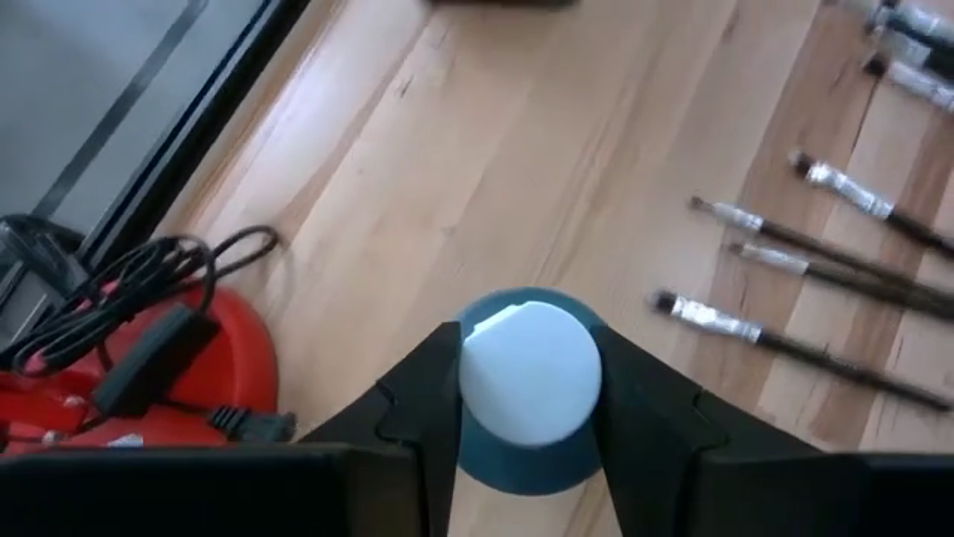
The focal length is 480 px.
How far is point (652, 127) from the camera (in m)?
0.28
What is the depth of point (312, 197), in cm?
30.1
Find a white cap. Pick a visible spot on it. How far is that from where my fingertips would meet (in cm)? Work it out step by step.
Where the fingertips would meet: at (524, 357), depth ≈ 11.0 cm
White cap: at (531, 372), depth ≈ 8.8 cm
Ahead = object depth - fingertip depth = 8.8 - 11.0 = -2.2 cm
Right of the fingertips ≈ -0.1 cm
Down from the fingertips ≈ -0.1 cm
Straight-line distance = √(ahead² + right² + down²) = √((-2.2)² + (-0.1)² + (-0.1)²) = 2.2 cm
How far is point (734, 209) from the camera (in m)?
0.26
